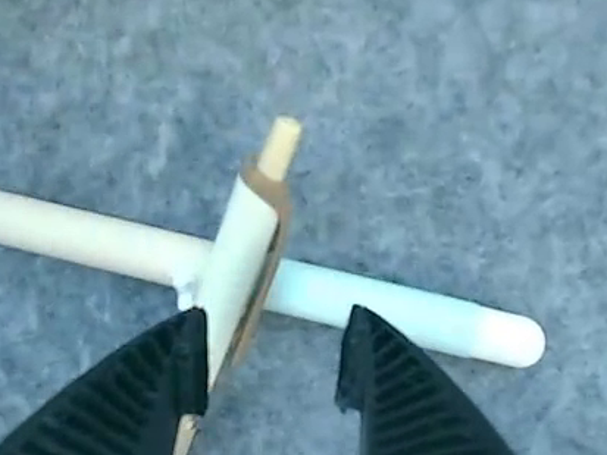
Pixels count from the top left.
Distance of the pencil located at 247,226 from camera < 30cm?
yes

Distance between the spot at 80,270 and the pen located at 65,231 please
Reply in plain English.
Straight-line distance, the spot at 80,270 to the pen located at 65,231: 1.5cm.

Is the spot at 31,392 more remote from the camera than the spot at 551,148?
yes

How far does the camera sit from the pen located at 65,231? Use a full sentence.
The pen located at 65,231 is at a depth of 14.7cm.

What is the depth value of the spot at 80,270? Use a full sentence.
The spot at 80,270 appears at a camera distance of 15.9cm.

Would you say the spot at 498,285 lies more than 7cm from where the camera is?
yes

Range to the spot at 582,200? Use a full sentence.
Looking through the camera, the spot at 582,200 is about 14.2cm away.

